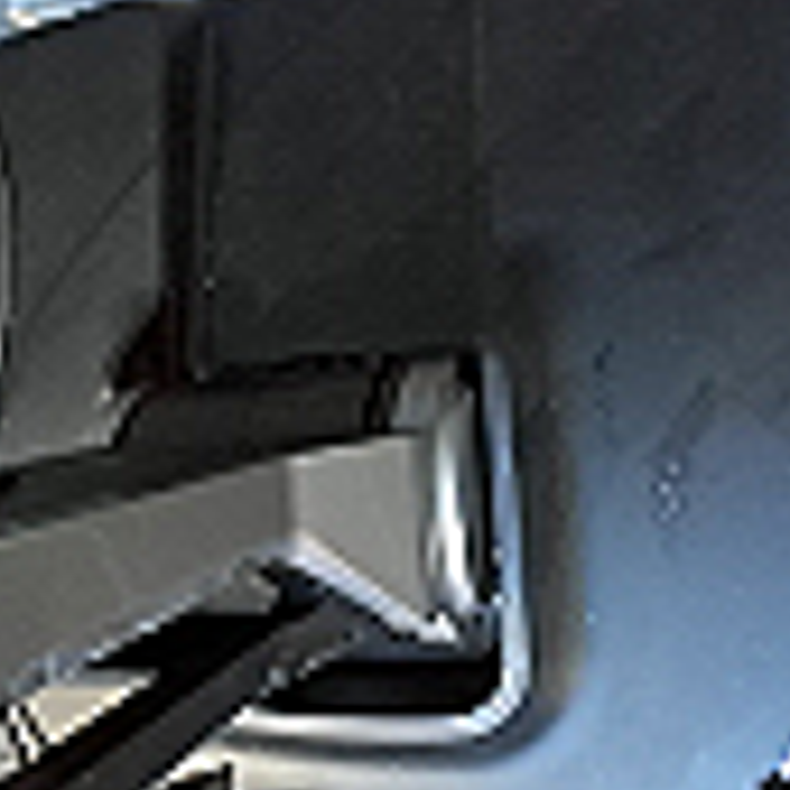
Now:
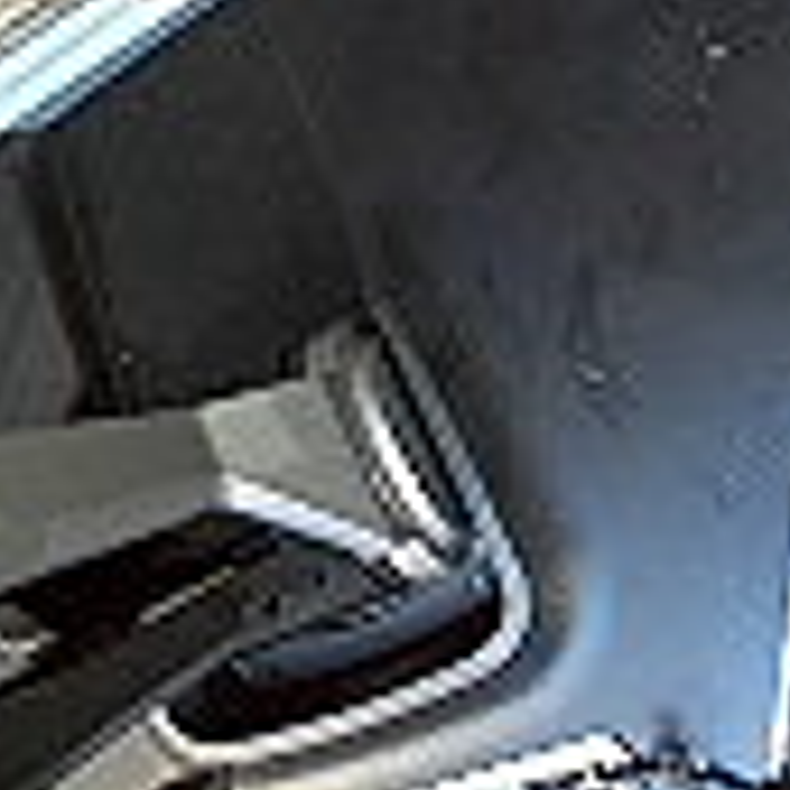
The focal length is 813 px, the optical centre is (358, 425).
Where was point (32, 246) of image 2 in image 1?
[156, 135]
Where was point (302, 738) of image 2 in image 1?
[271, 728]
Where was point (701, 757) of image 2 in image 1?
out of view
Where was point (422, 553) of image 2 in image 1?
[446, 627]
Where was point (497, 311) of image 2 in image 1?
[601, 398]
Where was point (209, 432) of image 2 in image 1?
[294, 483]
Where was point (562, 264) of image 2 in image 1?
[684, 379]
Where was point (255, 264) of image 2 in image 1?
[373, 242]
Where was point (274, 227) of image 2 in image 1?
[406, 212]
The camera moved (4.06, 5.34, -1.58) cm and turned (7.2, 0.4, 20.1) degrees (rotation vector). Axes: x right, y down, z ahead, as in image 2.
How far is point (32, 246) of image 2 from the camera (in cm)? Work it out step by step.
Same point in image 1: (156, 135)
Lens distortion: small
With the camera's turn undone = (156, 135) rotated by (-7.2, -0.4, -20.1) degrees = (89, 328)
Disparity in y = 328 - 246 = 82 px
Pixels from centre = 328 - 425 = -97 px
Depth = (focal length * move down - pixels from centre * move ahead) / disparity = (813 * 5.34 - (-97) * (-1.58)) / 82 = (4341.42 - 153.26) / 82 = 4188.16 / 82 = 51.1 cm
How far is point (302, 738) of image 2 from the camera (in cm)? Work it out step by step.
Same point in image 1: (271, 728)
Lens distortion: small
With the camera's turn undone = (271, 728) rotated by (-7.2, -0.4, -20.1) degrees = (394, 862)
Disparity in y = 862 - 738 = 124 px
Pixels from centre = 862 - 425 = 437 px
Depth = (focal length * move down - pixels from centre * move ahead) / disparity = (813 * 5.34 - 437 * (-1.58)) / 124 = (4341.42 - (-690.46)) / 124 = 5031.88 / 124 = 40.6 cm
